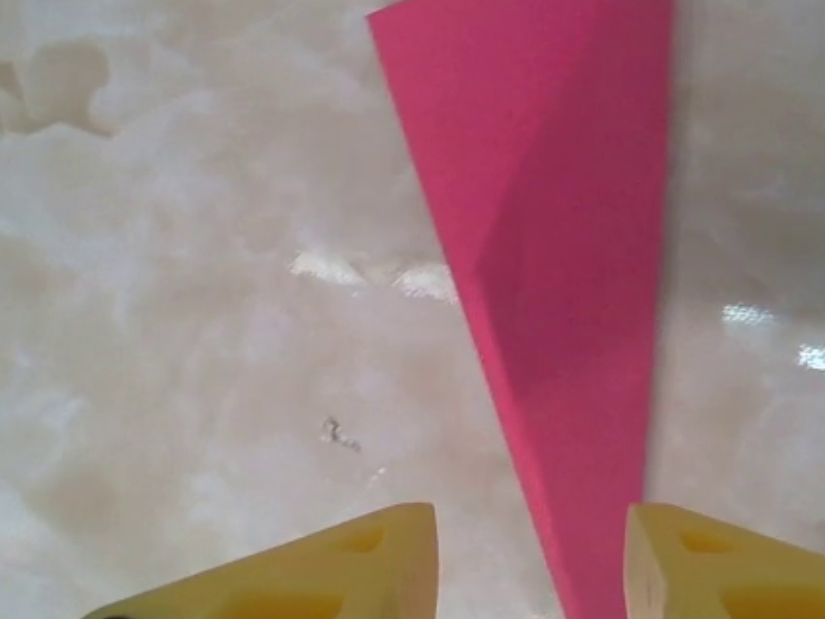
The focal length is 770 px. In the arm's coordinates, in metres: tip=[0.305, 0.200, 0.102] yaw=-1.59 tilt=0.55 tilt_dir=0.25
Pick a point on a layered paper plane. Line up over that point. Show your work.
Layered paper plane: pixel (525, 66)
Spot straight below the gripper: (593, 425)
Error right in the picture ≈ -0.016 m
Error up in the picture ≈ 0.090 m
Picture right, in the arm's axes = (cos(yaw), sin(yaw)) = (cos(-1.59), sin(-1.59)) = (-0.019, -1.000)
Picture up, in the arm's axes = (-sin(yaw), cos(yaw)) = (1.000, -0.019)
Move = error right · picture right + error up · picture up = -0.016 · (-0.019, -1.000) + 0.090 · (1.000, -0.019) = (0.090, 0.014) m
New position = tip + move = (0.305, 0.200) + (0.090, 0.014) = (0.395, 0.214) m
Distance to move = √(0.090² + 0.014²) = 0.091 m
Already lined up (within 0.02 m)? 0.091 ≥ 0.02, so no
